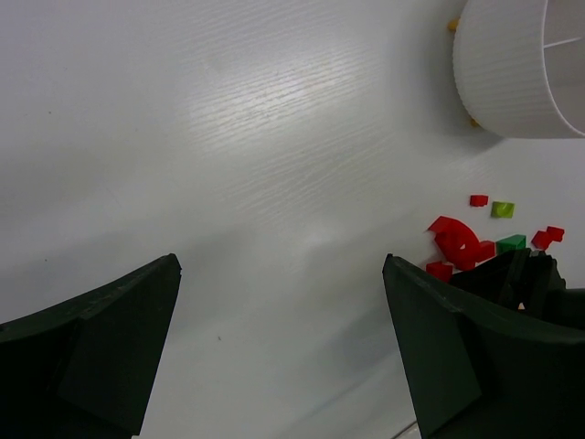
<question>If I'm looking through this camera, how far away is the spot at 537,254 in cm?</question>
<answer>29.2 cm</answer>
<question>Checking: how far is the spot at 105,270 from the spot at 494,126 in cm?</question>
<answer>32.7 cm</answer>
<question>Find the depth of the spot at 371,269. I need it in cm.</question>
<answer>32.6 cm</answer>
